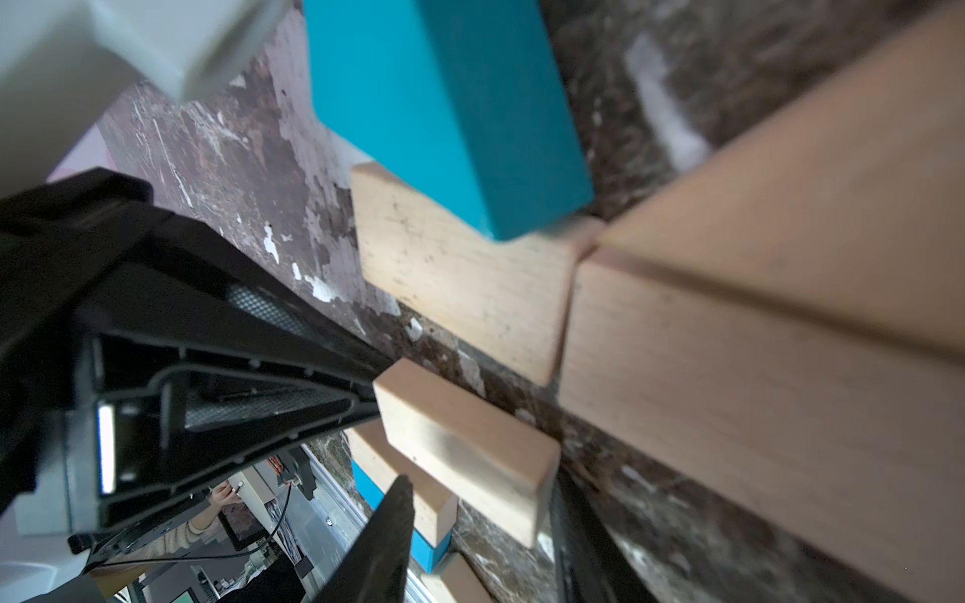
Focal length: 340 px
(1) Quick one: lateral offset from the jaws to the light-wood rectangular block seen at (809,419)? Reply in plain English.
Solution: From here, 4.0 centimeters right.
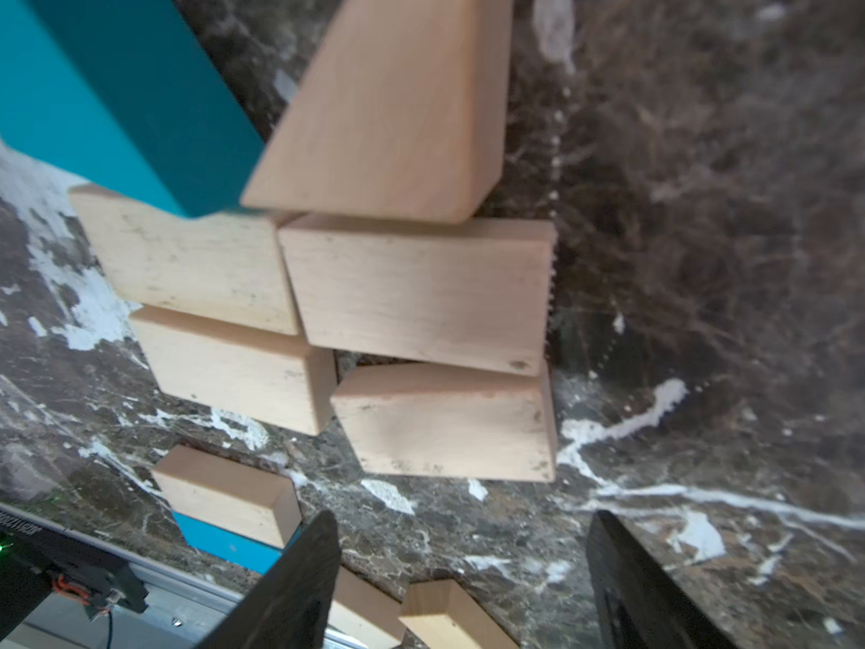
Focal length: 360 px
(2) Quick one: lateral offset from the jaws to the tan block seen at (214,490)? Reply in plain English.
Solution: From here, 10.3 centimeters left.
